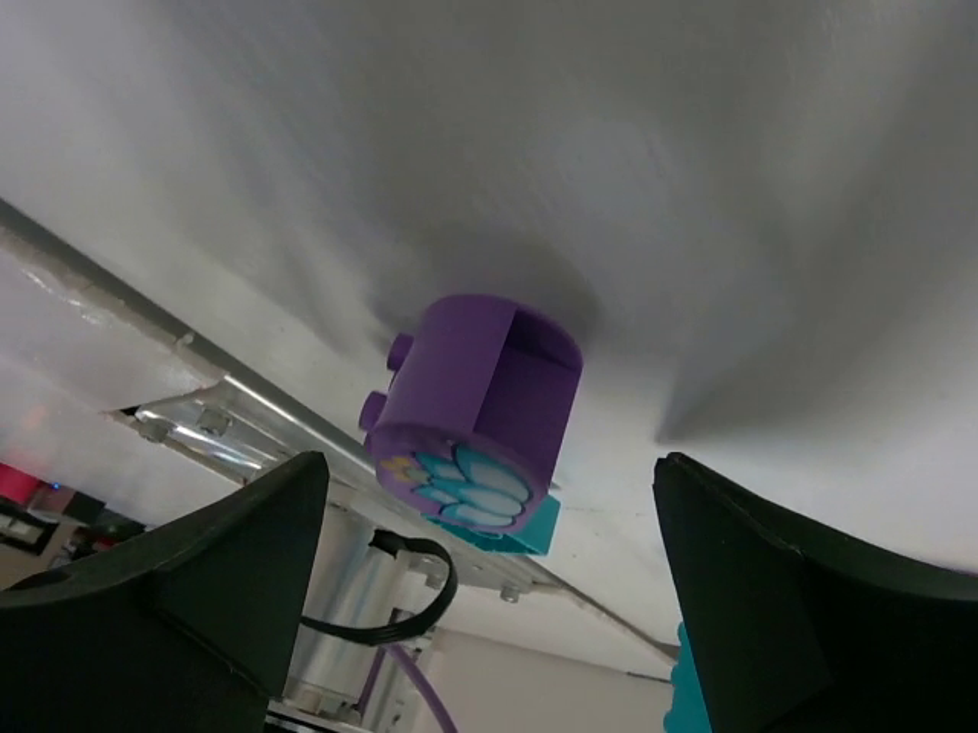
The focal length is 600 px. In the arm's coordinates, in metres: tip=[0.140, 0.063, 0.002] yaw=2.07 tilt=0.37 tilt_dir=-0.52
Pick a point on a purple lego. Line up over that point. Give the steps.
Purple lego: at (463, 439)
Where the gripper would land: (489, 461)
Error right in the picture ≈ -0.001 m
Error up in the picture ≈ 0.038 m
Picture right, in the arm's axes = (cos(yaw), sin(yaw)) = (cos(2.07), sin(2.07)) = (-0.479, 0.878)
Picture up, in the arm's axes = (-sin(yaw), cos(yaw)) = (-0.878, -0.479)
Move = error right · picture right + error up · picture up = -0.001 · (-0.479, 0.878) + 0.038 · (-0.878, -0.479) = (-0.033, -0.019) m
Goal = tip + move = (0.140, 0.063) + (-0.033, -0.019) = (0.107, 0.044) m
Distance to move = √((-0.033)² + (-0.019)²) = 0.038 m
Already lined up (within 0.02 m)? 0.038 ≥ 0.02, so no
